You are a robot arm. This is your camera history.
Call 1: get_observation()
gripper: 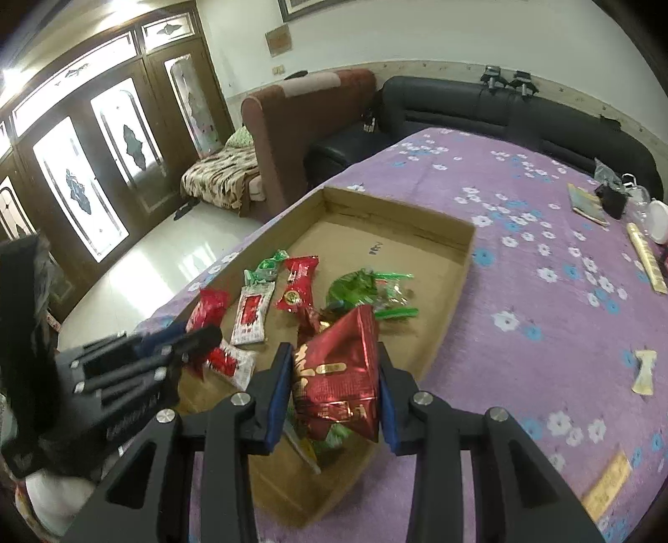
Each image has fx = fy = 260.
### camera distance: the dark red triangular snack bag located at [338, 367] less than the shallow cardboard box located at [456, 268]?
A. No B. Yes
B

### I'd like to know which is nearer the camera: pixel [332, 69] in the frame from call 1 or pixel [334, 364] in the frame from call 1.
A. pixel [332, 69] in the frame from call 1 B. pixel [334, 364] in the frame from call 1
B

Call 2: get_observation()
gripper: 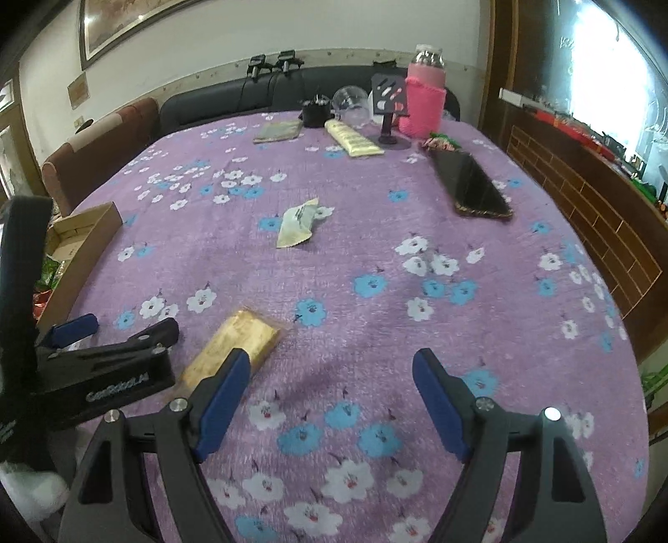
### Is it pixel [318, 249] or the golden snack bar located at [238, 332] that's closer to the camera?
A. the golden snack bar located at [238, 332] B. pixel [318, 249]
A

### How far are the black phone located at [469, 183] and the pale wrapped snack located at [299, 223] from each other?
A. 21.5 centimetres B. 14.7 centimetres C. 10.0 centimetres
A

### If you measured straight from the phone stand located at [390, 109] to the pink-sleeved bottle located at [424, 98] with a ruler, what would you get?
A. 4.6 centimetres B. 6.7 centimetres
B

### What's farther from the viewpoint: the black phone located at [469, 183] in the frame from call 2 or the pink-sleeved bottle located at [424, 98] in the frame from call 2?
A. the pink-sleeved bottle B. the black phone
A

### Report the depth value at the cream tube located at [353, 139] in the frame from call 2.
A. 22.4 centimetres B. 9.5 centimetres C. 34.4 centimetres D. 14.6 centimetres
C

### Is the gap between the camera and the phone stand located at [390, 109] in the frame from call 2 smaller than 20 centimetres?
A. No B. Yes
A

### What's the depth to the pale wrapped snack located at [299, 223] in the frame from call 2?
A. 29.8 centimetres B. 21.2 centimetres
B

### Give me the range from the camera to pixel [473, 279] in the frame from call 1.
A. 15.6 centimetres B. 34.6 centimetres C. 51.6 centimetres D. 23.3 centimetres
D

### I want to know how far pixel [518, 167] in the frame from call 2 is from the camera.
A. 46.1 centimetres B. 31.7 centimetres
B

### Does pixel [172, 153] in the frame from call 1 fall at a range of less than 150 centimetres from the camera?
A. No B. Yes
A

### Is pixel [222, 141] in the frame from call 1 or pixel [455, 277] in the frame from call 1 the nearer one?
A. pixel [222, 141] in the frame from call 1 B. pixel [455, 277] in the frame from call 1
B

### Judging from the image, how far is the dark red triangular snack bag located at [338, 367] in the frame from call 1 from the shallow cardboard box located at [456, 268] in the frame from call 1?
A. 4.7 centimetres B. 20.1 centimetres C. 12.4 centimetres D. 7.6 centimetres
B

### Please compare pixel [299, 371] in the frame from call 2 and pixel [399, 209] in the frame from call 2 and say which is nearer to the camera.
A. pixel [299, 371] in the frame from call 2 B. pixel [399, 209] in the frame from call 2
A

